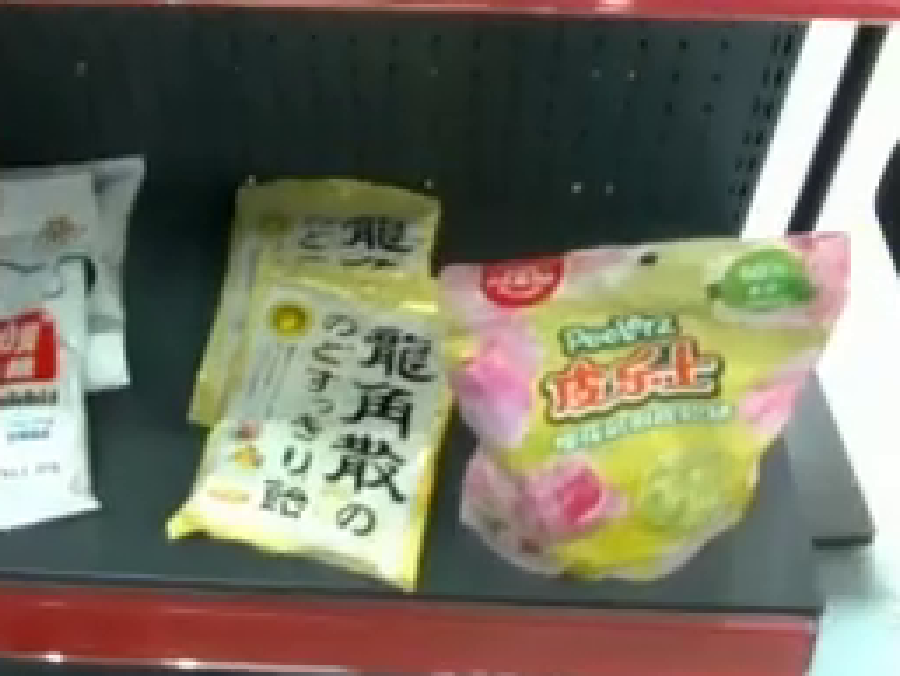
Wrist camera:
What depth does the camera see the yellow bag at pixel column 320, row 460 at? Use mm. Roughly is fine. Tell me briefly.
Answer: 618mm, roughly.
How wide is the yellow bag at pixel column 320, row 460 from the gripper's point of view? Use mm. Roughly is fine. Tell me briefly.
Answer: About 122mm, judging by the image.
